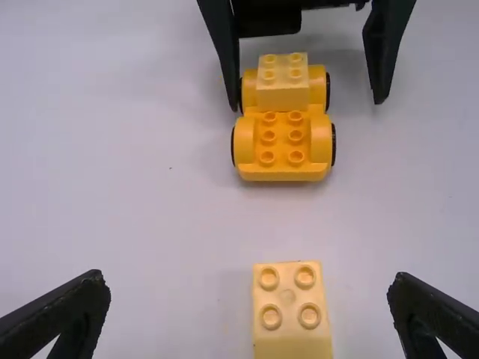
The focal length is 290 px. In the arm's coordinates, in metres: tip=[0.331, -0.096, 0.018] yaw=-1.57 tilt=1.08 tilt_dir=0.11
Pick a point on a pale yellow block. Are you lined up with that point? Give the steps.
Pale yellow block: pixel (283, 74)
Going straight down, the gripper lands at: (263, 310)
Offset right in the image: about 0.019 m
Offset up in the image: about 0.134 m
Image right, in the arm's axes = (cos(yaw), sin(yaw)) = (cos(-1.57), sin(-1.57)) = (0.001, -1.000)
Image up, in the arm's axes = (-sin(yaw), cos(yaw)) = (1.000, 0.001)
Move = offset right * image right + offset up * image up = 0.019 * (0.001, -1.000) + 0.134 * (1.000, 0.001) = (0.134, -0.019) m
Goal = tip + move = (0.331, -0.096) + (0.134, -0.019) = (0.465, -0.115) m
Distance to move = sqrt(0.134^2 + (-0.019)^2) = 0.135 m
Lined up (within 0.02 m)? 0.135 >= 0.02, so no
